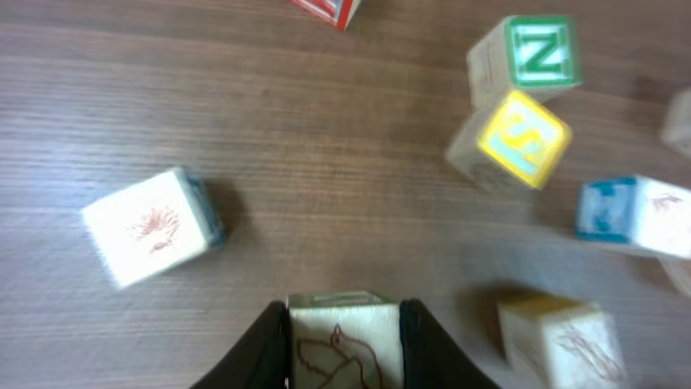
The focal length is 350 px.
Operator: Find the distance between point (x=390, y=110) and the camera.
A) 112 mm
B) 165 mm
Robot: B) 165 mm
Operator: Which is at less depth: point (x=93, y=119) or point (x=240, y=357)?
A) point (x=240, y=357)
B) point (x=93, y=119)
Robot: A) point (x=240, y=357)
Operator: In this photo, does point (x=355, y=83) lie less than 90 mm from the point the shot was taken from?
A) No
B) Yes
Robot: A) No
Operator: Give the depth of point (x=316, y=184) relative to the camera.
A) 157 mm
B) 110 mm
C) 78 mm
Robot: A) 157 mm
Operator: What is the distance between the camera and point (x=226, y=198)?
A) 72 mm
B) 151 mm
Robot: B) 151 mm
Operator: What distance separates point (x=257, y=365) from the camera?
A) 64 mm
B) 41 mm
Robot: A) 64 mm
